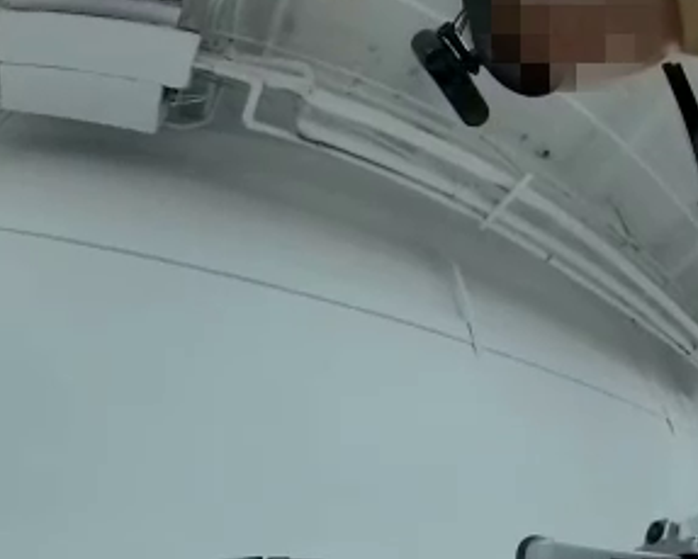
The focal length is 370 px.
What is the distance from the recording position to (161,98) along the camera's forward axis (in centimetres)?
157.6

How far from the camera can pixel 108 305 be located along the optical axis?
109.7 centimetres

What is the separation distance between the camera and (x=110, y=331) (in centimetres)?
103.2

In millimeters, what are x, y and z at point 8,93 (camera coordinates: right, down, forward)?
(-1543, -1044, 1316)

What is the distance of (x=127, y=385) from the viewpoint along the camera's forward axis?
937 millimetres

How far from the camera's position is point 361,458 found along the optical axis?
3.701ft

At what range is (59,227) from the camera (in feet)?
4.05

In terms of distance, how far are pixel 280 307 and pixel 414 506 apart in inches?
34.99

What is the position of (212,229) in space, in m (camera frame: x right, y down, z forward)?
(-0.588, -0.239, 1.584)

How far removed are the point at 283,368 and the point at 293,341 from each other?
130 mm

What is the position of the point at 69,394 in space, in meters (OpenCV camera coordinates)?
(-0.806, 0.300, 0.829)

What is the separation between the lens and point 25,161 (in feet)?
4.66

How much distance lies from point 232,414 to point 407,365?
78.2 centimetres

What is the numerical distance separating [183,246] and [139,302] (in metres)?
0.35

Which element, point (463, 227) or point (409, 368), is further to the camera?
point (463, 227)

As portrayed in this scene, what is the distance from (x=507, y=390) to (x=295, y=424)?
3.746 ft

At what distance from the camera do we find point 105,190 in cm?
148.6

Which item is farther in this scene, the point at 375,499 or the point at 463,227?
the point at 463,227

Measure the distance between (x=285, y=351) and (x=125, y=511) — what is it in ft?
2.50

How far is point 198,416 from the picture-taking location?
975 millimetres

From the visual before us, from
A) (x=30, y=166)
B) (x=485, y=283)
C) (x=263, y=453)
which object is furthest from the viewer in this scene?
(x=485, y=283)

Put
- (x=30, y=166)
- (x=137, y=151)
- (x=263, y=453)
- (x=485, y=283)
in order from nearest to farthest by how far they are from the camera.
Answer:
(x=263, y=453) < (x=30, y=166) < (x=137, y=151) < (x=485, y=283)

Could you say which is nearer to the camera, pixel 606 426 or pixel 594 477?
pixel 594 477
